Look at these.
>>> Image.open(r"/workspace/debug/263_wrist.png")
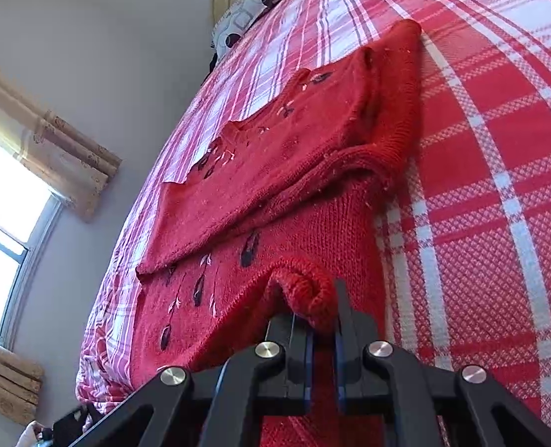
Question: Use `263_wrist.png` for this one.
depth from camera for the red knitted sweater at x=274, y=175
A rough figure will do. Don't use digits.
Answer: Twenty-one centimetres

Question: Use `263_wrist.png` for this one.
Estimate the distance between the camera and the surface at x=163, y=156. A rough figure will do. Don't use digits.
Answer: Eighty-nine centimetres

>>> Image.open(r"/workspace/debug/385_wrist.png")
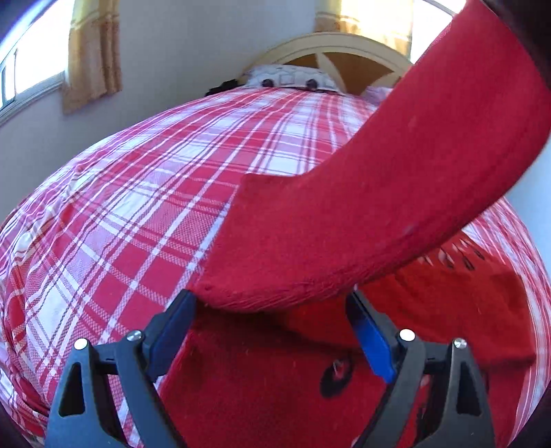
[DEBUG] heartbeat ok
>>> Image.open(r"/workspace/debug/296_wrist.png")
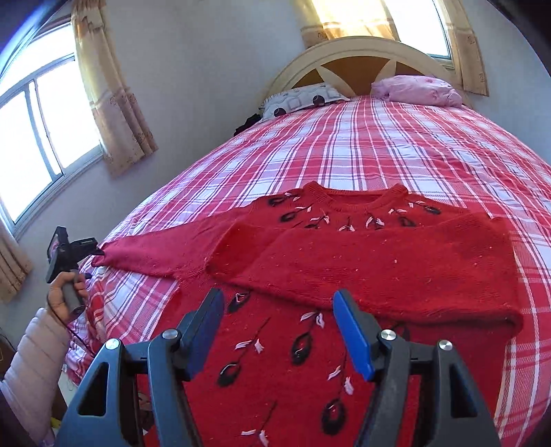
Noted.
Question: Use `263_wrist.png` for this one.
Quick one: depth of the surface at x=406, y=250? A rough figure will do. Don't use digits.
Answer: Thirteen centimetres

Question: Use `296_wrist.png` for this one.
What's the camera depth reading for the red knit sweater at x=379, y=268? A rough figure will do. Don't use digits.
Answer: Nineteen centimetres

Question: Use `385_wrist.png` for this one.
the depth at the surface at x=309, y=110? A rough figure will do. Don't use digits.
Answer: Fifty-six centimetres

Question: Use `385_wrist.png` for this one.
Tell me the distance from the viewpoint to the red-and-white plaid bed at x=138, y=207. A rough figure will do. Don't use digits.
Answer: Twenty-one centimetres

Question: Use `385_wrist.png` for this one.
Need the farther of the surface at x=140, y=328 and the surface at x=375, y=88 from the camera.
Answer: The surface at x=375, y=88

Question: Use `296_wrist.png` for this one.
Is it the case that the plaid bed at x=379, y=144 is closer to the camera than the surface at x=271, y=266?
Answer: No

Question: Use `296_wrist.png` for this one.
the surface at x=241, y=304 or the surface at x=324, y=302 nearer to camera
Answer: The surface at x=324, y=302

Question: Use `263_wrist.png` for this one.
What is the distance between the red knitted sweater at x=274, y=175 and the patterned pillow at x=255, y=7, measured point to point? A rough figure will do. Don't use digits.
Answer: One hundred forty-one centimetres

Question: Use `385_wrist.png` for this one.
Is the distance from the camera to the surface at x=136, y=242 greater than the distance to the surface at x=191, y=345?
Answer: Yes

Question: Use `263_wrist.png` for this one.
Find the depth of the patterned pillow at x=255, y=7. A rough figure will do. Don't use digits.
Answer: One hundred nineteen centimetres

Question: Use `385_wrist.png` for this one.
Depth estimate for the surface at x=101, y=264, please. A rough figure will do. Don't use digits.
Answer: Fifteen centimetres

